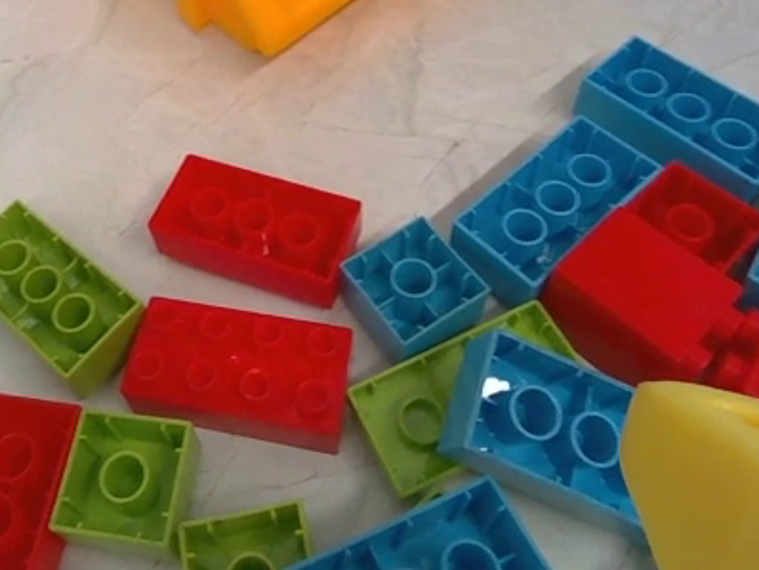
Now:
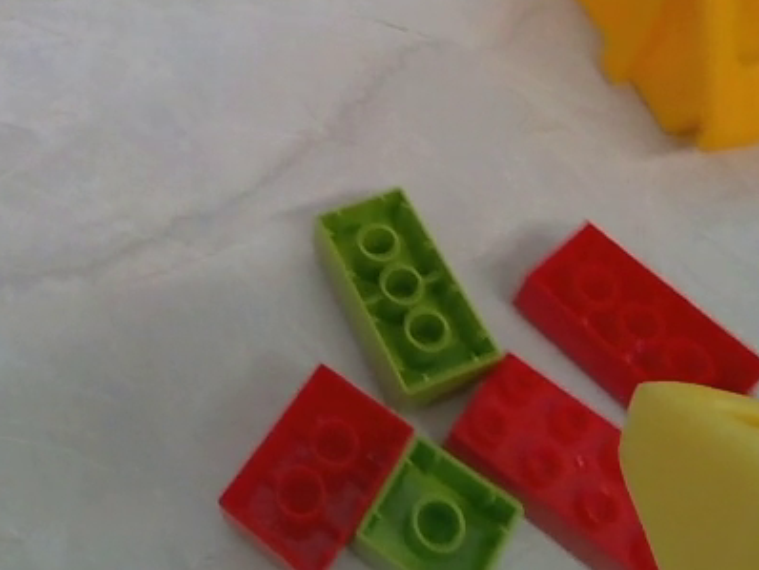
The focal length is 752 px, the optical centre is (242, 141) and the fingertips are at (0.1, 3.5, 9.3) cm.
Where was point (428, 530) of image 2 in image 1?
[120, 487]
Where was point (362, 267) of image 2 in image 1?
[6, 286]
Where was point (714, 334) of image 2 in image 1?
[313, 197]
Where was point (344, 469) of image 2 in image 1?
[28, 477]
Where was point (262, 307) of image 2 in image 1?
out of view
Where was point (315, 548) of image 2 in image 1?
[19, 562]
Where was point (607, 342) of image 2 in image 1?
[233, 247]
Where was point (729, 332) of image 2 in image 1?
[324, 190]
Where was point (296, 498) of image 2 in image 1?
out of view
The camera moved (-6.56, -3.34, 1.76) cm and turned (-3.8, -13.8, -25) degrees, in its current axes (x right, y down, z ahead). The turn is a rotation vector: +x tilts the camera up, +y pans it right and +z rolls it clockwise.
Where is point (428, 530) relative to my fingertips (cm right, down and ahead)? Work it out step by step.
Match in image 1: (120, 487)
Lens distortion: small
With the camera's turn undone = (120, 487) rotated by (3.8, 13.8, 25) degrees = (181, 379)
Shift in x = 181 - 428 = -247 px
Pixels from centre = 181 - 242 = -61 px
Depth = (focal length * move right - pixels from centre * move ahead) / shift = (752 * (-6.56) - (-61) * 1.76) / (-247) = (-4933.12 - (-107.36)) / (-247) = -4825.76 / (-247) = 19.5 cm
Right of the camera = (x - centre x) * depth / focal length = (428 - 242) * 19.5 / 752 = 4.8 cm
Down from the camera = (y - centre y) * depth / focal length = (530 - 141) * 19.5 / 752 = 10.1 cm
From the fingertips = (right, down, depth) - fingertips = (4.8, 10.1, 19.5) - (0.1, 3.5, 9.3) = (4.7, 6.6, 10.2) cm
Between the fingers? no
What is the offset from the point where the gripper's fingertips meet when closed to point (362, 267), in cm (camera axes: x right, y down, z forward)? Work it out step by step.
Match in image 1: (6, 286)
Lens distortion: small
With the camera's turn undone = (6, 286) rotated by (3.8, 13.8, 25) degrees = (164, 161)
Shift in x = 164 - 362 = -198 px
Pixels from centre = 164 - 242 = -78 px
Depth = (focal length * move right - pixels from centre * move ahead) / shift = (752 * (-6.56) - (-78) * 1.76) / (-198) = (-4933.12 - (-137.28)) / (-198) = -4795.84 / (-198) = 24.2 cm
Right of the camera = (x - centre x) * depth / focal length = (362 - 242) * 24.2 / 752 = 3.9 cm
Down from the camera = (y - centre y) * depth / focal length = (267 - 141) * 24.2 / 752 = 4.1 cm
From the fingertips = (right, down, depth) - fingertips = (3.9, 4.1, 24.2) - (0.1, 3.5, 9.3) = (3.8, 0.6, 14.9) cm
Between the fingers? no
